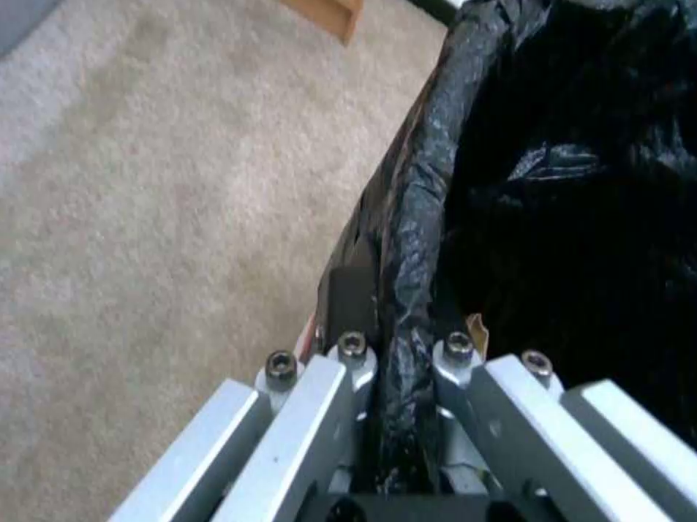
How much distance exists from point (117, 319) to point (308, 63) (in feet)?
1.53

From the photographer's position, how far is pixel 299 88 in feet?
2.00

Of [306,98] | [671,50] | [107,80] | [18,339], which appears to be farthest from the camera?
[306,98]

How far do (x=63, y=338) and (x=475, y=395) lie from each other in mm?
369

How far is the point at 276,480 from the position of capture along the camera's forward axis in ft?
0.20

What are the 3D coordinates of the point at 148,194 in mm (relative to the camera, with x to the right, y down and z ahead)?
(-229, -58, 410)

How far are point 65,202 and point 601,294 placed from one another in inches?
18.76

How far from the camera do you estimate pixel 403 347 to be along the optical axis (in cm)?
9.0

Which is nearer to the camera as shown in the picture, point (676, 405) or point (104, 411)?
point (676, 405)

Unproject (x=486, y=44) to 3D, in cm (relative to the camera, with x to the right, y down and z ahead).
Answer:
(5.1, -6.0, 13.0)

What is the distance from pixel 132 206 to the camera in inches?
15.59

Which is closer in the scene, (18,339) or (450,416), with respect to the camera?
(450,416)

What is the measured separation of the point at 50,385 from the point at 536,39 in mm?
391

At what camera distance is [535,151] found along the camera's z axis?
0.18 meters

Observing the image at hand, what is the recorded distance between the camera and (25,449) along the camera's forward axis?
0.28 metres

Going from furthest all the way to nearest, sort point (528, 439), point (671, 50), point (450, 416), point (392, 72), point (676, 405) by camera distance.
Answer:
1. point (392, 72)
2. point (676, 405)
3. point (671, 50)
4. point (450, 416)
5. point (528, 439)

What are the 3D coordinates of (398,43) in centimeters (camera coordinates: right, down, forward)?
(11.8, -38.3, 83.5)

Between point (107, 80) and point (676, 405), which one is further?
point (107, 80)

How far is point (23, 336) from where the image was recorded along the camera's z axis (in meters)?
0.30

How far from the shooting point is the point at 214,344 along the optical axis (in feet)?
1.21

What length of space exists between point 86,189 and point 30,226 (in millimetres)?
57

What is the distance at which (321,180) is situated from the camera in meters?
0.54

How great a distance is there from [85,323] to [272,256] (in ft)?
0.64
